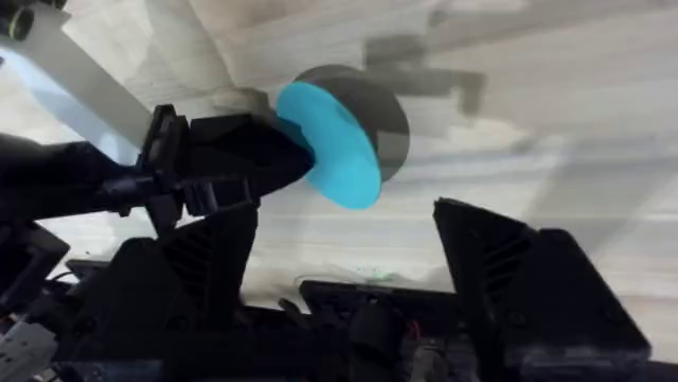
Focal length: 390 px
<question>Distance from the spot at (271, 87) to the plate at (329, 143) (centimeters)? Reply in plain English.</question>
<answer>That's roughly 6.9 centimeters.</answer>
<question>Which of these two is further from the camera: the spot at (269, 305), the plate at (329, 143)? Reply in plain English.</question>
<answer>That would be the spot at (269, 305).</answer>
<question>How far away from the viewer does the spot at (291, 228) sit (centimeters)? Reply in plain English.</question>
<answer>About 42.5 centimeters.</answer>
<question>What's the distance from my viewpoint to the spot at (343, 116) (centimeters)? Reply in plain English.</question>
<answer>The spot at (343, 116) sits about 28.1 centimeters away.</answer>
<question>is the spot at (575, 127) closer than 10 centimeters to the camera</question>
<answer>nope</answer>
<question>What is the direct line distance between the spot at (575, 127) and the spot at (343, 116) (centimeters)? Reply in plain English.</question>
<answer>Just about 15.6 centimeters.</answer>
